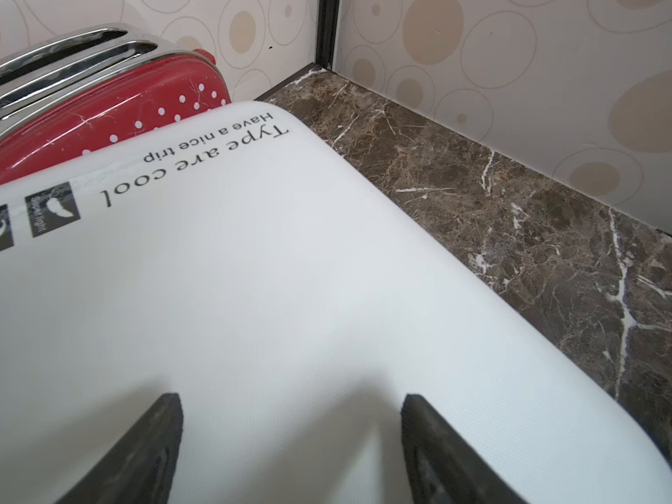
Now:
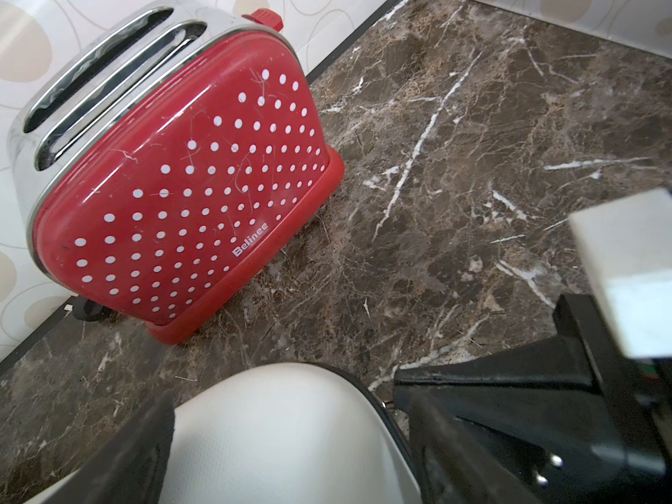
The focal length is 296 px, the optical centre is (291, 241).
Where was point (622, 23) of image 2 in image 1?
[439, 113]
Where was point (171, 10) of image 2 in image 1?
[124, 32]
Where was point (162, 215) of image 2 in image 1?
hidden
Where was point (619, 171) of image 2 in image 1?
[437, 195]
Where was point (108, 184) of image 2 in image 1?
[63, 139]
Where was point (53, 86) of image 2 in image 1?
[1, 66]
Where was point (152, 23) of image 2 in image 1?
[105, 38]
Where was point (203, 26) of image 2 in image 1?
[153, 46]
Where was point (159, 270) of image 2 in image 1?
hidden
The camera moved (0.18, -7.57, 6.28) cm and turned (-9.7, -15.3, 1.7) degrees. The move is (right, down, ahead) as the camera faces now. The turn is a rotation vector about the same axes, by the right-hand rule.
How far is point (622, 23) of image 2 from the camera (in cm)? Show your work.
Match in image 1: (439, 113)
Lens distortion: small, but non-square pixels can throw off triangulation
Estimated depth ≈ 37.6 cm
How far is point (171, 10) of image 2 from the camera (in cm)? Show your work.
Match in image 1: (124, 32)
Lens distortion: small, but non-square pixels can throw off triangulation
Estimated depth ≈ 25.3 cm
